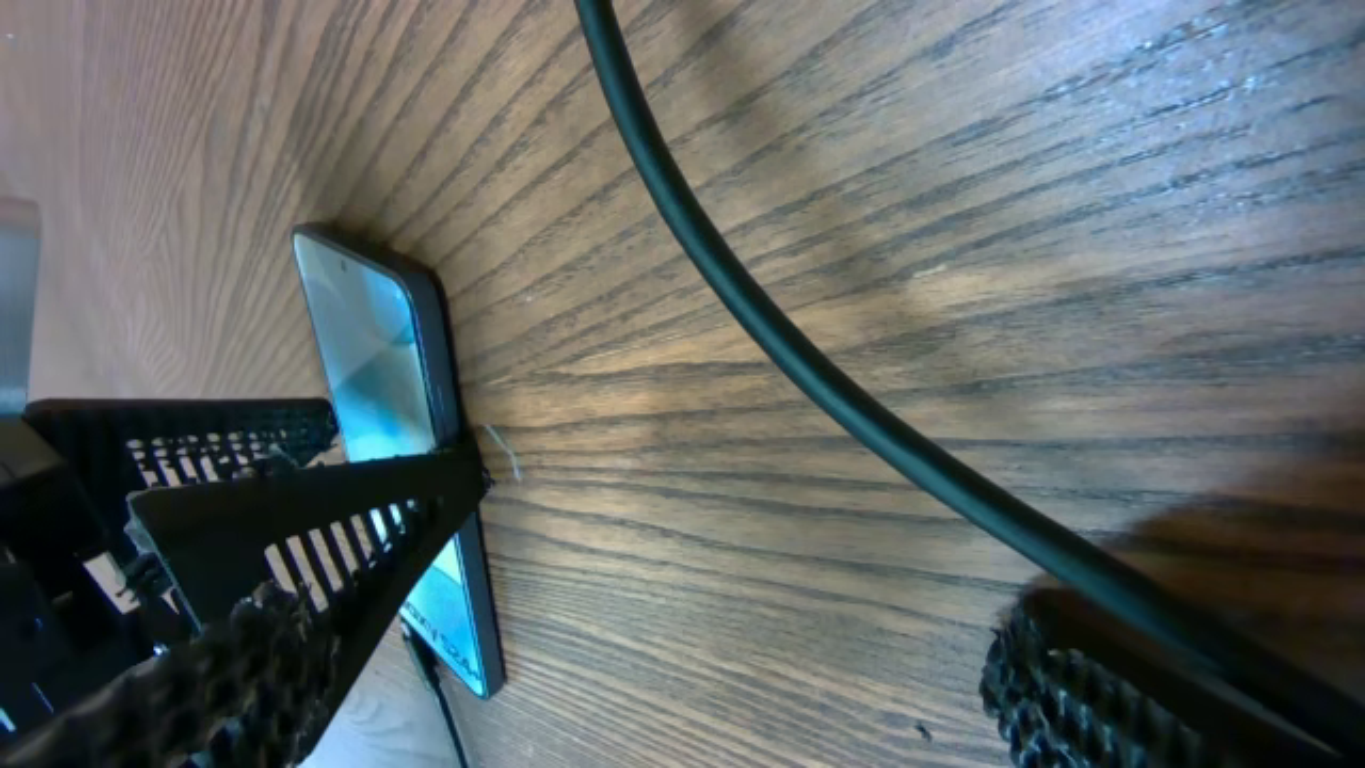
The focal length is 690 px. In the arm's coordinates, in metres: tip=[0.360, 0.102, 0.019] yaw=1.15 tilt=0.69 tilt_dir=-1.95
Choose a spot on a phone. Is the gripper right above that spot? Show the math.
Phone: pixel (376, 299)
Where the gripper would land: (802, 517)
Offset right in the picture ≈ -0.127 m
Offset up in the picture ≈ 0.011 m
Picture right, in the arm's axes = (cos(yaw), sin(yaw)) = (cos(1.15), sin(1.15)) = (0.408, 0.913)
Picture up, in the arm's axes = (-sin(yaw), cos(yaw)) = (-0.913, 0.408)
Move = offset right × picture right + offset up × picture up = -0.127 × (0.408, 0.913) + 0.011 × (-0.913, 0.408) = (-0.062, -0.111) m
Goal = tip + move = (0.360, 0.102) + (-0.062, -0.111) = (0.298, -0.009) m
Length of the move = √((-0.062)² + (-0.111)²) = 0.127 m
Lined up (within 0.02 m)? 0.127 ≥ 0.02, so no
